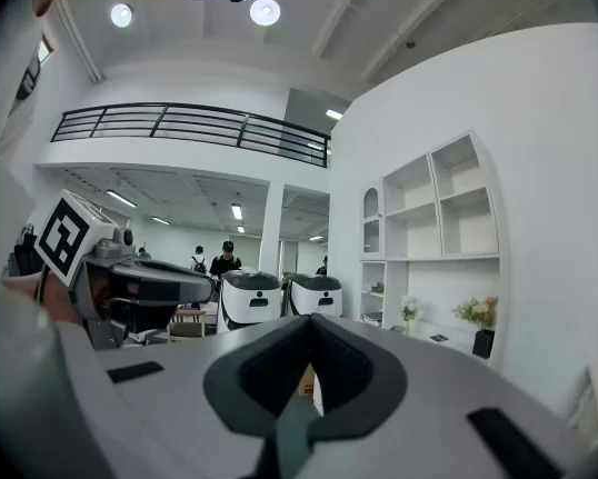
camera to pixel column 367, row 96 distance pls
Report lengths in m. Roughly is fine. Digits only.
1.8
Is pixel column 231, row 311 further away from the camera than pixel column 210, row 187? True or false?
False
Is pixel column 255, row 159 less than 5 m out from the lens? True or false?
True
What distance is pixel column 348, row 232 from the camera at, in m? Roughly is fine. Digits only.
2.0
